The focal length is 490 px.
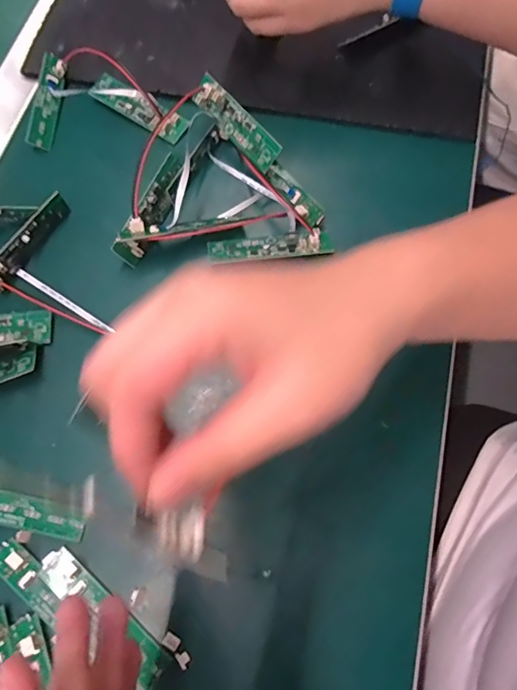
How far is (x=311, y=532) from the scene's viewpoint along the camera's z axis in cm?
27.9

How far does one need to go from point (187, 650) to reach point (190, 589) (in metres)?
0.028

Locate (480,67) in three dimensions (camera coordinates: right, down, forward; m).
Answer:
(0.170, -0.213, 0.362)

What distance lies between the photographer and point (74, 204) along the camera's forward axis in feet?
1.148

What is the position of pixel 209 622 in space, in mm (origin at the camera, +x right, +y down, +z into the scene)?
(-26, 148, 267)

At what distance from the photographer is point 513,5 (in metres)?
0.297

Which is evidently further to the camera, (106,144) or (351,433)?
(106,144)

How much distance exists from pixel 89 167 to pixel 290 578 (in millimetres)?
311

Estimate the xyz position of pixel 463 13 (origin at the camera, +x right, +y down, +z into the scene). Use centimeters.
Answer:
(13.4, -21.7, 30.8)

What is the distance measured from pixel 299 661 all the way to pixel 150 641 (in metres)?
0.078

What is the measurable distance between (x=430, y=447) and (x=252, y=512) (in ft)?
0.384

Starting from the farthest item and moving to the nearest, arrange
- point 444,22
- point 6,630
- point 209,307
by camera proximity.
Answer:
point 444,22
point 6,630
point 209,307

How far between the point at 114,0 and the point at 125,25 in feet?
0.107

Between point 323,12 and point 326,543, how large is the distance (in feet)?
1.091

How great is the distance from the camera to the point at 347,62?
37.5cm

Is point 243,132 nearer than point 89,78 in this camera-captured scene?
Yes

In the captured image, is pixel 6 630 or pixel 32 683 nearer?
pixel 32 683

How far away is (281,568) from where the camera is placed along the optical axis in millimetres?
271

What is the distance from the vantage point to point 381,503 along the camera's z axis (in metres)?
0.292

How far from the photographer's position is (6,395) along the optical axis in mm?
312

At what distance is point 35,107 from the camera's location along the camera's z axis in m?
0.370

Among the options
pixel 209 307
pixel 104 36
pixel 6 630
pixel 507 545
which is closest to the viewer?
pixel 209 307

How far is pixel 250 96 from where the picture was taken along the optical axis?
0.374m
